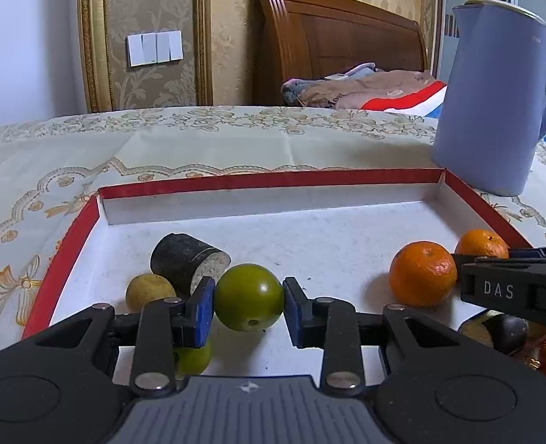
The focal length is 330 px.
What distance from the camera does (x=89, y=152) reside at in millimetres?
374

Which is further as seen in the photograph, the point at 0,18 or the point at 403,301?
the point at 0,18

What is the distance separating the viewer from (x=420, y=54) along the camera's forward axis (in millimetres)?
2137

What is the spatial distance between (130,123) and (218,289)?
429 millimetres

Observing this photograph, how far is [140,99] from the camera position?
0.832 m

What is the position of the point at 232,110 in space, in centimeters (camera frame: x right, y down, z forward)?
(-6.9, -19.3, 53.9)

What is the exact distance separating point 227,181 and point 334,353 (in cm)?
19.7

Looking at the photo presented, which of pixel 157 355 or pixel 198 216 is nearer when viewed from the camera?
pixel 157 355

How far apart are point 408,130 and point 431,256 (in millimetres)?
387

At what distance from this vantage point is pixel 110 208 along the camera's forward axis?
9.22 inches

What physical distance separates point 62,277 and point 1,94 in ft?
2.591

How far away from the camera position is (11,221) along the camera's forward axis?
23.9 centimetres

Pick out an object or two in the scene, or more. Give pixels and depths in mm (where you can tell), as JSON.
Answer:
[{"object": "red-rimmed tray", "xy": [278, 179], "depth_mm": 261}, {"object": "yellowish-brown round fruit", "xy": [149, 292]}, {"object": "yellow-green fruit", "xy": [194, 359], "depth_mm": 135}, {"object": "green round fruit", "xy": [248, 297], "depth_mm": 138}, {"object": "dark fruit", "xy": [513, 331], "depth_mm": 134}]

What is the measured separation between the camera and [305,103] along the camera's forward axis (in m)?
1.020

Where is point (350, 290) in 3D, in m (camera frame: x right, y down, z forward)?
(0.050, 0.044, 0.205)

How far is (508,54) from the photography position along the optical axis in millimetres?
265

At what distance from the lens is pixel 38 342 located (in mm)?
65

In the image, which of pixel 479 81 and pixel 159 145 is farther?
pixel 159 145
